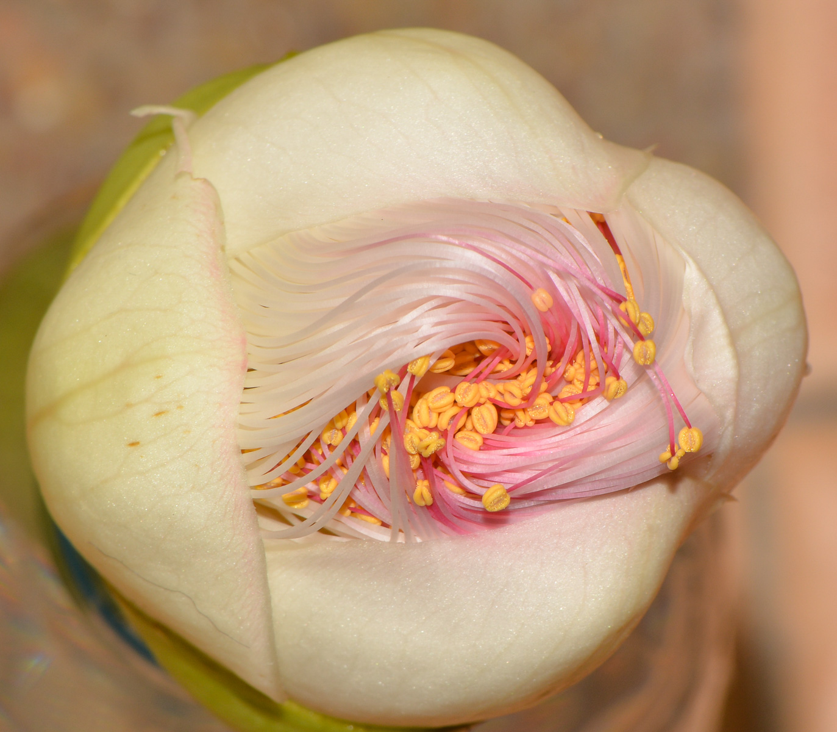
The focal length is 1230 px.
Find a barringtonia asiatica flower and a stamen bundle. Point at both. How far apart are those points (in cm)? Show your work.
Barringtonia asiatica flower: at (409, 381), depth ~ 7.3 cm
Stamen bundle: at (455, 368), depth ~ 7.8 cm
Offset in the image plane ~ 0.3 cm
Depth offset = 7.8 - 7.3 = 0.5 cm
Distance = sqrt(offset in the image plane**2 + depth offset**2) = sqrt(0.3**2 + 0.5**2) = 0.6 cm
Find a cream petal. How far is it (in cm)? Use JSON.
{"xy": [157, 426], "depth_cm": 7.0}
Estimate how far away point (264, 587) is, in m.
0.07
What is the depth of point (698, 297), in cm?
7.3
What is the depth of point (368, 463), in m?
0.07
